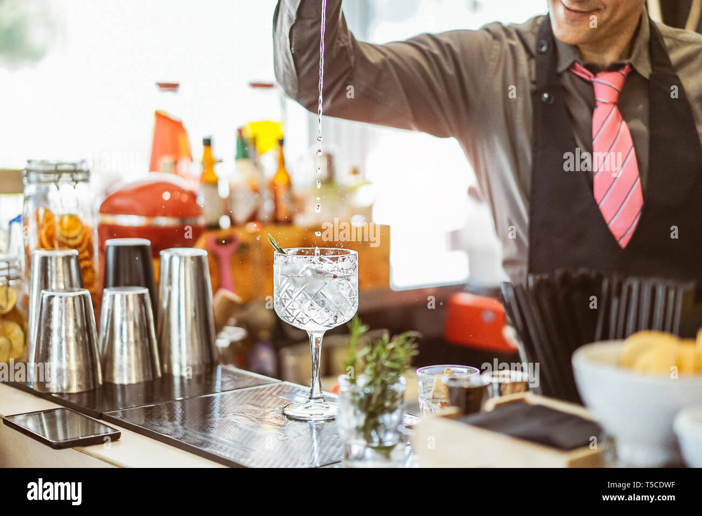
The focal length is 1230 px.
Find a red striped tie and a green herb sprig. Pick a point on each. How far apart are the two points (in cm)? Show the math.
Red striped tie: pixel (613, 155), depth ≈ 193.2 cm
Green herb sprig: pixel (378, 377), depth ≈ 130.4 cm
Difference across the image ≈ 47.8 cm
Depth difference = 193.2 − 130.4 = 62.8 cm
Straight-line distance = √(difference across the image² + depth difference²) = √(47.8² + 62.8²) = 78.9 cm
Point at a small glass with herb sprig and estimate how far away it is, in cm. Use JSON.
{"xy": [374, 397], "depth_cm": 129.4}
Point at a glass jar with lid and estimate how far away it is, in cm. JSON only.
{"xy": [62, 214], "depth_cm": 187.8}
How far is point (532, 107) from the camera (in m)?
2.021
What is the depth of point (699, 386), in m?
1.135
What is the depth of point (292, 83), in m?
1.984
